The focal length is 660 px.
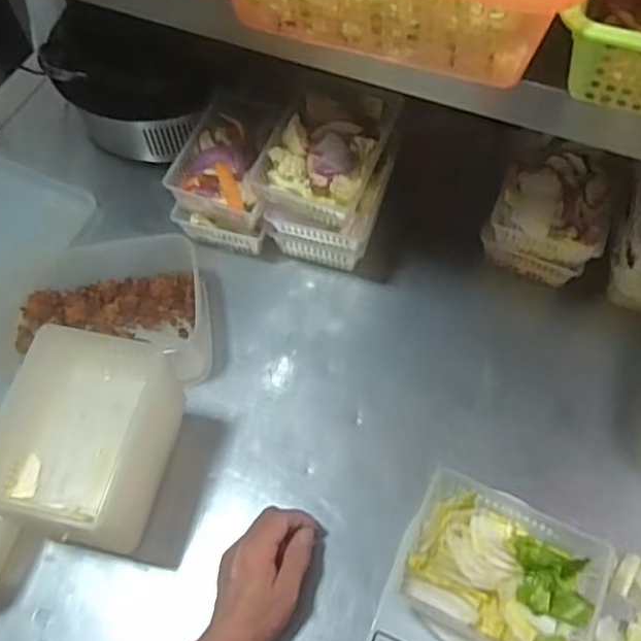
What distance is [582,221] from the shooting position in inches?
27.40

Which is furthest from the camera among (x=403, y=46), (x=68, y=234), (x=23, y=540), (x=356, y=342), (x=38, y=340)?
(x=68, y=234)

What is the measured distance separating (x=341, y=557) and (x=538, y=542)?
0.178m

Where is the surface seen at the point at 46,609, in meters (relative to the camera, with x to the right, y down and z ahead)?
(-0.250, 0.264, 0.604)

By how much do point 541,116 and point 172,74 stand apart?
0.484 meters

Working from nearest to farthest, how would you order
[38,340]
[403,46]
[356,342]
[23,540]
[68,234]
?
[403,46] → [38,340] → [23,540] → [356,342] → [68,234]

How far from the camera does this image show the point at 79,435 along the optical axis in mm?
576

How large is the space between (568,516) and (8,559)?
21.23 inches

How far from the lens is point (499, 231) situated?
0.725 metres

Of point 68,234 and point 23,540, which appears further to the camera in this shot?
point 68,234

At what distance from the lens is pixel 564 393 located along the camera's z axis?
71.1cm

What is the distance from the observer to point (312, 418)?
694mm

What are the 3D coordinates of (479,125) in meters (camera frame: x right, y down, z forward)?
(0.192, -0.236, 0.795)

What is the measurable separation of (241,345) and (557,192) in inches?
14.88

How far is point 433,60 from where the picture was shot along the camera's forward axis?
450mm

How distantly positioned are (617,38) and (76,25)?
67.9 centimetres

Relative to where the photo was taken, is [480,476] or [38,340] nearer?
[38,340]

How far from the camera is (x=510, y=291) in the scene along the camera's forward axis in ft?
2.611

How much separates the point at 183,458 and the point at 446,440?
269mm

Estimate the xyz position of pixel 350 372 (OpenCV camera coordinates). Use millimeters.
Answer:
(33, 56, 717)

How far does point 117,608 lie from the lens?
60.4 cm

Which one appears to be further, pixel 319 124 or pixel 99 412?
pixel 319 124

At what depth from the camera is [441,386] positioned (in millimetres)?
715
